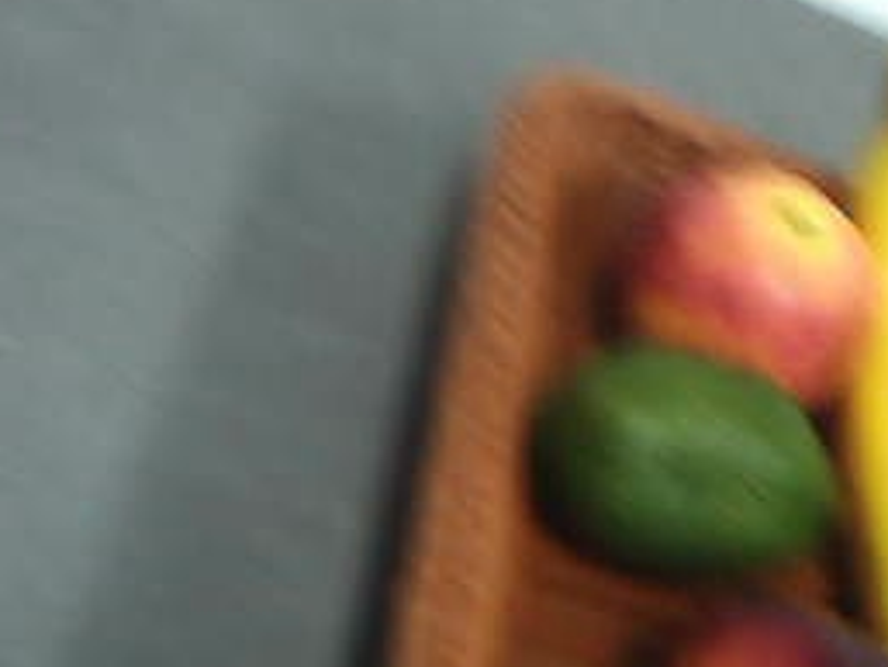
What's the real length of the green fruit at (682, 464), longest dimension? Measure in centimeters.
7.8 centimeters
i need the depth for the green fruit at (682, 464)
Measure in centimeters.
37.2 centimeters
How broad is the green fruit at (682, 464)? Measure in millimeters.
53 millimeters
